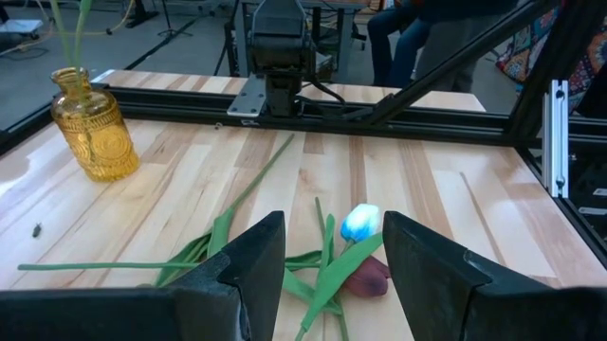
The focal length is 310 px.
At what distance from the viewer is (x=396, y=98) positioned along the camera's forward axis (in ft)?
1.464

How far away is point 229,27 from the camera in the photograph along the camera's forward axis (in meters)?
2.334

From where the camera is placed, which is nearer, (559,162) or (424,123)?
(559,162)

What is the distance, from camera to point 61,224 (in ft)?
1.061

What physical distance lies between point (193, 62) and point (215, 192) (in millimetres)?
3016

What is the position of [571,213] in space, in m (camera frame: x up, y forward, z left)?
(-0.048, 0.359, -0.313)

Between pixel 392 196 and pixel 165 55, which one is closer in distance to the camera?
pixel 392 196

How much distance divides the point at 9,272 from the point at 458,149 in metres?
0.545

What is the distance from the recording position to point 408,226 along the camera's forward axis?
9.0 centimetres

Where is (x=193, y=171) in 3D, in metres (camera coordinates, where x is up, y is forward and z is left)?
(0.002, 0.398, 0.148)

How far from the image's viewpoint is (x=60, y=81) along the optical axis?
1.037ft

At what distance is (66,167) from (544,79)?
63.8cm

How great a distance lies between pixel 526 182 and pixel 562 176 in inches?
1.57

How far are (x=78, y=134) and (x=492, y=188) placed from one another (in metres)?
0.498

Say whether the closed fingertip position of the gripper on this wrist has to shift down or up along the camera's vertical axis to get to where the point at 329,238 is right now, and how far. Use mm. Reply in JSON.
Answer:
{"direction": "down", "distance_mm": 43}

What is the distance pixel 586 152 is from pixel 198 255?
1.827ft

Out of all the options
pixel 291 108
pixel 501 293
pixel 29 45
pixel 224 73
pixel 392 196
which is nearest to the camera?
pixel 501 293

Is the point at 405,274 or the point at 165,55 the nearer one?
the point at 405,274

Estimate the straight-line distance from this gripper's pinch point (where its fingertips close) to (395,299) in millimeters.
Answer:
198

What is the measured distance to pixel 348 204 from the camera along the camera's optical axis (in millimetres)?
361

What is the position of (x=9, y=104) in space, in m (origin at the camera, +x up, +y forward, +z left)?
(0.508, 2.243, 2.193)

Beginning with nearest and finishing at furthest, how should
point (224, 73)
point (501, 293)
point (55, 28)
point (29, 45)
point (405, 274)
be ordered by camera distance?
point (501, 293)
point (405, 274)
point (224, 73)
point (29, 45)
point (55, 28)

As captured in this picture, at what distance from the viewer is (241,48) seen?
5.784 feet

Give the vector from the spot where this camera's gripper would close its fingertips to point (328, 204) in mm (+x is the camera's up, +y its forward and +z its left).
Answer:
(-17, 251, -16)

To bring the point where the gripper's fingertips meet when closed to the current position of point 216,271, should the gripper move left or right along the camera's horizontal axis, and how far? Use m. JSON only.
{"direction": "left", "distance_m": 0.029}

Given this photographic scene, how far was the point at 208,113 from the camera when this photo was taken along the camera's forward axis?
0.485m

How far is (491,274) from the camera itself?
6.2cm
